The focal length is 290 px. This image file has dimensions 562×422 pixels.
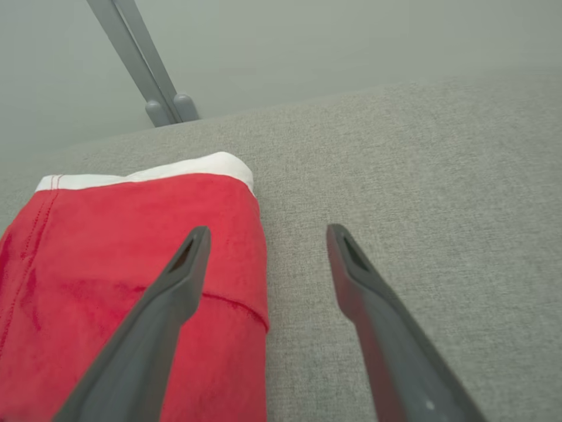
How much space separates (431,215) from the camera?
0.207 metres

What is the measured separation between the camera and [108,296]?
0.145 meters

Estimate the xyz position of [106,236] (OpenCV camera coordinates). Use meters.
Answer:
(-0.101, 0.015, 0.159)

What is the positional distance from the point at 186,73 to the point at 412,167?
0.511 meters

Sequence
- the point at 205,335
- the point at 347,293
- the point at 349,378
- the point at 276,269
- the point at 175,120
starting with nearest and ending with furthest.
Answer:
the point at 347,293 < the point at 205,335 < the point at 349,378 < the point at 276,269 < the point at 175,120

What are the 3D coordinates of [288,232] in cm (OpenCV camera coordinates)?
(0.5, 1.6, 21.0)

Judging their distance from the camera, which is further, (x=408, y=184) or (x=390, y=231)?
(x=408, y=184)

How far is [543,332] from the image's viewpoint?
0.521 ft

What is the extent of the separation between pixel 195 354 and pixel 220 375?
0.048 feet

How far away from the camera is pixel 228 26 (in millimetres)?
513

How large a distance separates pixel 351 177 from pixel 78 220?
194mm

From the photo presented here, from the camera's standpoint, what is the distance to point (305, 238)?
20.5 cm

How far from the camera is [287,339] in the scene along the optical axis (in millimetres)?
167

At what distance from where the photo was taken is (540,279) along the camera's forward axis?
0.573 feet

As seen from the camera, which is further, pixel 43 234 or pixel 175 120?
pixel 175 120

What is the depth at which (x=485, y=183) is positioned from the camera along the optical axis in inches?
8.61

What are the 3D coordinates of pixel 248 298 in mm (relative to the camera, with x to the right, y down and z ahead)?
(-16, 44, 145)

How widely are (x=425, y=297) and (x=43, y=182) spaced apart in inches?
10.21

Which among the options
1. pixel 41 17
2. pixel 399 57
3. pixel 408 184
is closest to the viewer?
pixel 408 184

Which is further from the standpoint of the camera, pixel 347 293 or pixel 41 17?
pixel 41 17

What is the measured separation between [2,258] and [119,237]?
0.070m

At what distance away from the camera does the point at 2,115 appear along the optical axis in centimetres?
58.4

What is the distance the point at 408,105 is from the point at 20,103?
0.761 m
